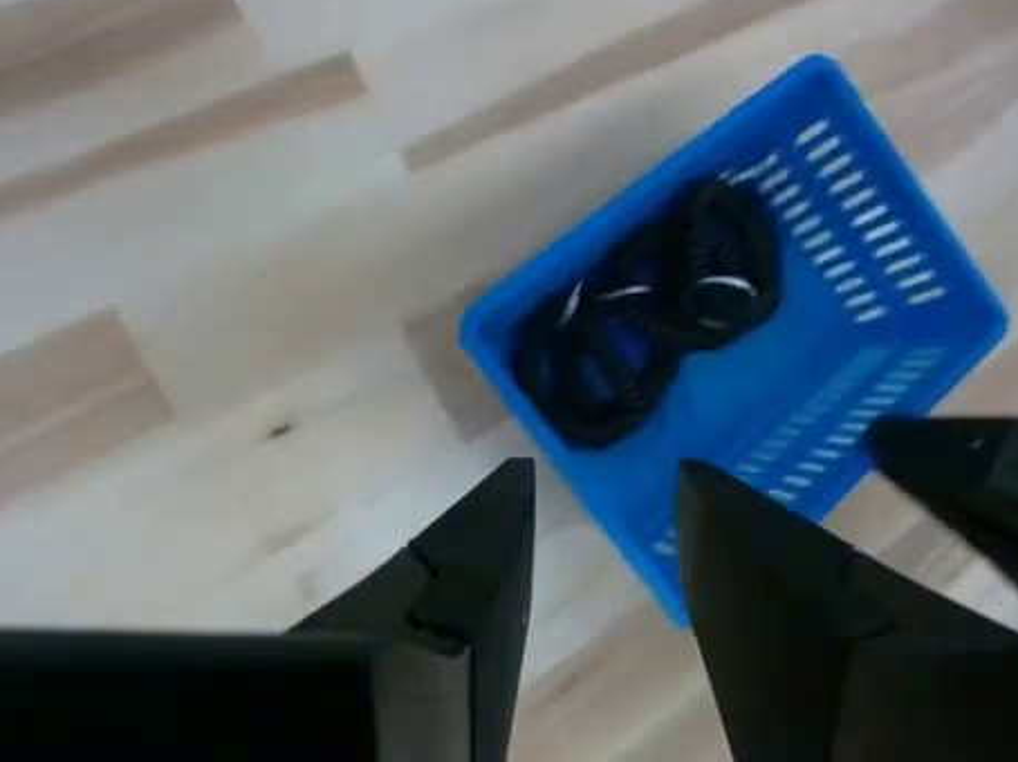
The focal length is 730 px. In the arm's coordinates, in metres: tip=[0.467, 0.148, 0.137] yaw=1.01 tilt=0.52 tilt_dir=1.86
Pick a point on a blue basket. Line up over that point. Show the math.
Blue basket: pixel (886, 323)
Spot straight below the gripper: (415, 426)
Error right in the image: about 0.169 m
Error up in the image: about 0.038 m
Image right, in the arm's axes = (cos(yaw), sin(yaw)) = (cos(1.01), sin(1.01)) = (0.532, 0.847)
Image up, in the arm's axes = (-sin(yaw), cos(yaw)) = (-0.847, 0.532)
Move = error right * image right + error up * image up = 0.169 * (0.532, 0.847) + 0.038 * (-0.847, 0.532) = (0.058, 0.163) m
New position = tip + move = (0.467, 0.148) + (0.058, 0.163) = (0.525, 0.311) m
Length of the move = sqrt(0.058^2 + 0.163^2) = 0.173 m
Lined up before the move (within 0.02 m)? 0.173 >= 0.02, so no
